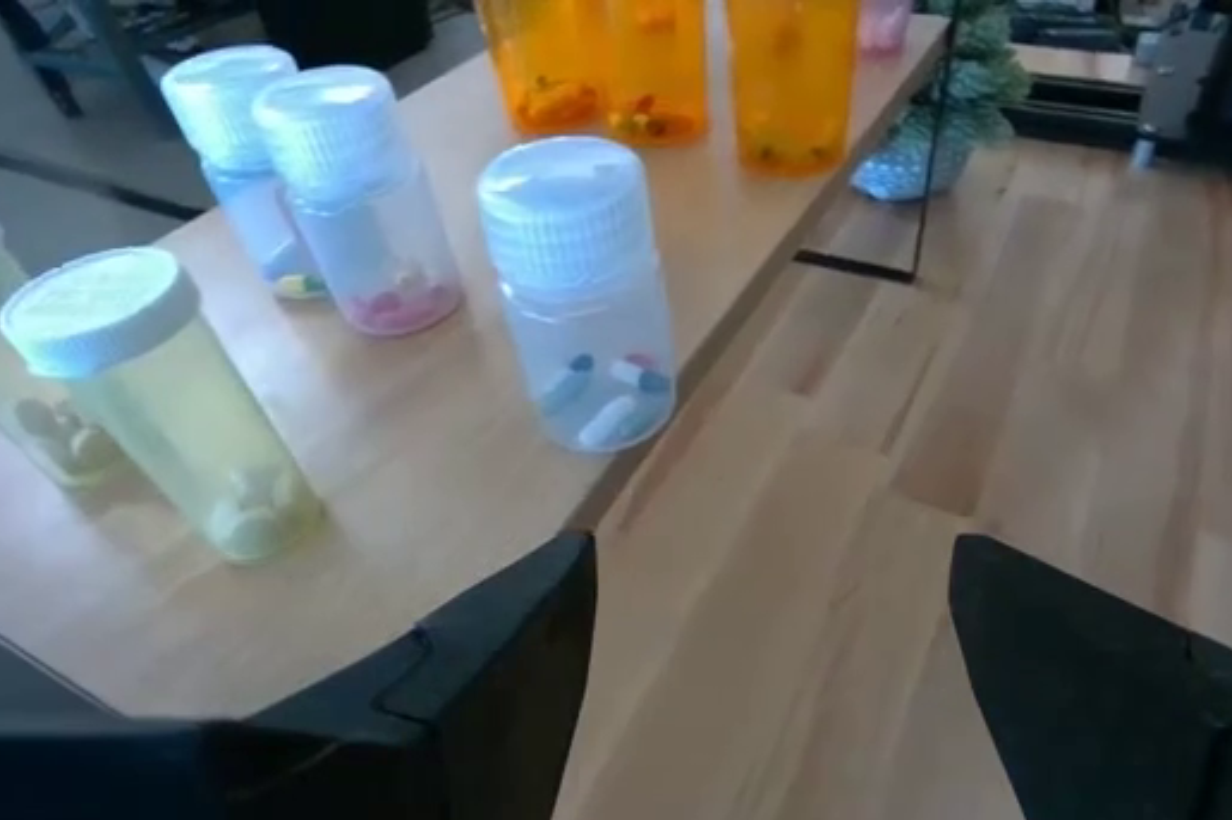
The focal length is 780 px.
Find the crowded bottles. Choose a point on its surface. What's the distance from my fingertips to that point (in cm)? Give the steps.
Where the fingertips would meet: at (789, 572), depth: about 11.0 cm
Crowded bottles: at (575, 288), depth: about 15.0 cm
Ahead = object depth - fingertip depth = 15.0 - 11.0 = 4.0 cm
Right of the fingertips: about -3.8 cm
Down from the fingertips: about -4.8 cm
Straight-line distance = sqrt(ahead^2 + right^2 + down^2) = sqrt(4.0^2 + (-3.8)^2 + (-4.8)^2) = 7.3 cm
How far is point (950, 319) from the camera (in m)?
0.437
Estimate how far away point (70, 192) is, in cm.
243.9
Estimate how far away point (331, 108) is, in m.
0.178
